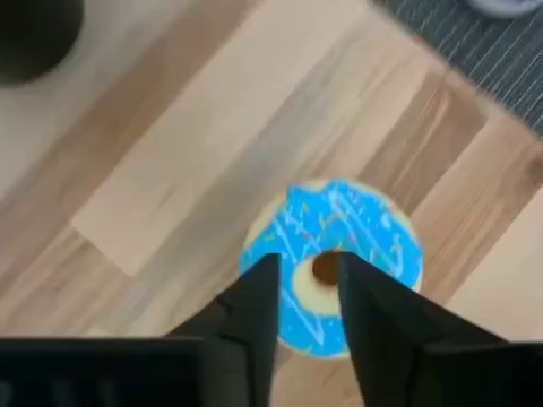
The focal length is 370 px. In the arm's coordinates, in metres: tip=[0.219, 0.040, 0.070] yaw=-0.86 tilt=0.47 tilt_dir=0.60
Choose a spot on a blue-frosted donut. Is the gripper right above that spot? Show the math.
Blue-frosted donut: at (333, 218)
Going straight down, the gripper lands at: (297, 264)
Error right in the picture ≈ 0.016 m
Error up in the picture ≈ 0.020 m
Picture right, in the arm's axes = (cos(yaw), sin(yaw)) = (cos(-0.86), sin(-0.86)) = (0.652, -0.758)
Picture up, in the arm's axes = (-sin(yaw), cos(yaw)) = (0.758, 0.652)
Move = error right · picture right + error up · picture up = 0.016 · (0.652, -0.758) + 0.020 · (0.758, 0.652) = (0.026, 0.001) m
New position = tip + move = (0.219, 0.040) + (0.026, 0.001) = (0.245, 0.041) m
Length of the move = √(0.026² + 0.001²) = 0.026 m
Lined up (within 0.02 m)? 0.026 ≥ 0.02, so no
